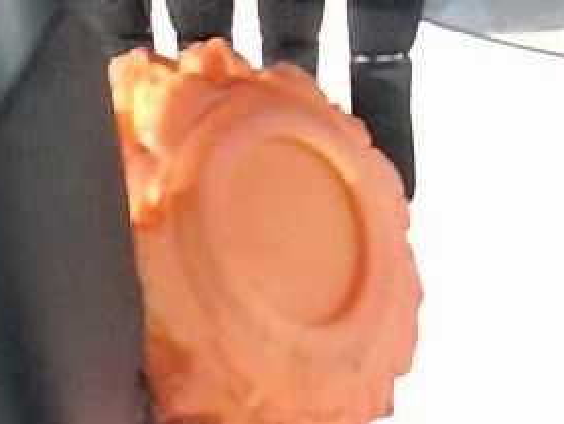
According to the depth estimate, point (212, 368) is 3.7in from the camera.
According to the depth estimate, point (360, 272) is 4.6in from the camera.
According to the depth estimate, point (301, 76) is 4.7in from the camera.
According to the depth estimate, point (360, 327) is 4.5in from the camera.
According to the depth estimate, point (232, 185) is 4.1in from the camera.
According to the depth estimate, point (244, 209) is 4.1in from the camera.
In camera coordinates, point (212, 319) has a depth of 3.8in.
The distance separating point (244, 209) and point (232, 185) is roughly 0.2in.
